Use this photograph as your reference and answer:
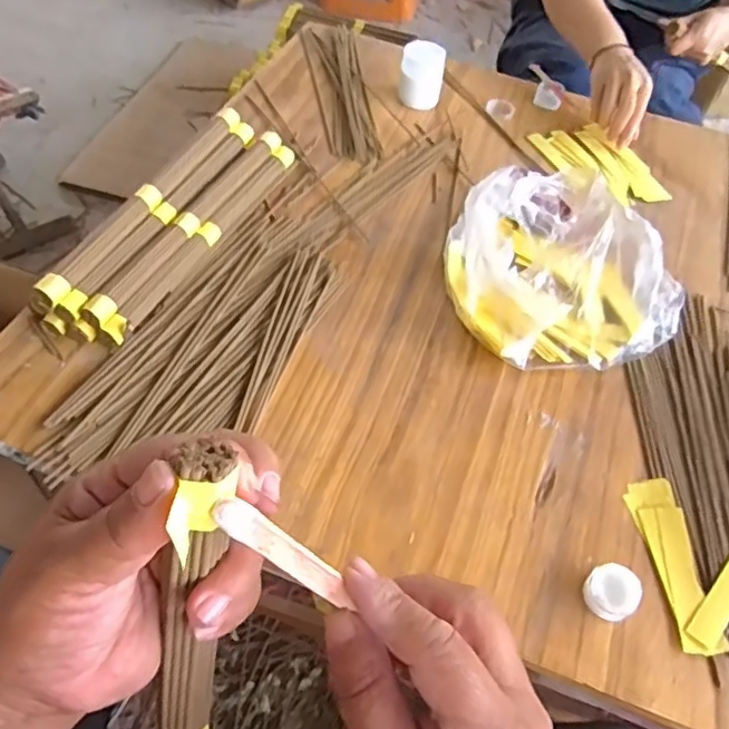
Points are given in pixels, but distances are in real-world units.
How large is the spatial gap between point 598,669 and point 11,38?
1890 mm

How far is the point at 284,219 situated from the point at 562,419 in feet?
1.159

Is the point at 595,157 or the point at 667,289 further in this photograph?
the point at 595,157

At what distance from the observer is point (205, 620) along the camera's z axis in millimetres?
217

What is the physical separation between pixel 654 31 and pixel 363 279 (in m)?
0.754

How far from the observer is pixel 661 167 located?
82.5 cm

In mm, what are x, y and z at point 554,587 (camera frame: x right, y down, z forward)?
(143, 168, 494)

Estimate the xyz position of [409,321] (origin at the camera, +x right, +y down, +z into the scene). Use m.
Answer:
(0.044, -0.042, 0.640)

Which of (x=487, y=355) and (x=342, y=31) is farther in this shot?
(x=342, y=31)

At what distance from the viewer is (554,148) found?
0.835 m

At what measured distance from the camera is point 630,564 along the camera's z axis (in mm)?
509

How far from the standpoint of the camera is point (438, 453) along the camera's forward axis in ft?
1.820

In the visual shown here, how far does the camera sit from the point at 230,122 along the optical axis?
0.728 meters

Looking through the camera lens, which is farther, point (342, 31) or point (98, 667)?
point (342, 31)

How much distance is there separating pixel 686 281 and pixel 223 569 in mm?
649

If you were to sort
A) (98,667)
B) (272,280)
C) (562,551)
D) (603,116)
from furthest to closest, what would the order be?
(603,116) > (272,280) > (562,551) > (98,667)

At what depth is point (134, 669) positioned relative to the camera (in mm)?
237

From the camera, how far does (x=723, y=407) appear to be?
607 millimetres

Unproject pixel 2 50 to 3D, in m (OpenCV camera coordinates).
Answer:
(-0.882, -0.765, 1.597)

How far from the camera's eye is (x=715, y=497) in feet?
1.801

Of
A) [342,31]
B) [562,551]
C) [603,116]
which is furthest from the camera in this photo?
[342,31]

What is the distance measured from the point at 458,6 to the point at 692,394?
172.2 centimetres

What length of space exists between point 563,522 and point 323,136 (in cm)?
53.5
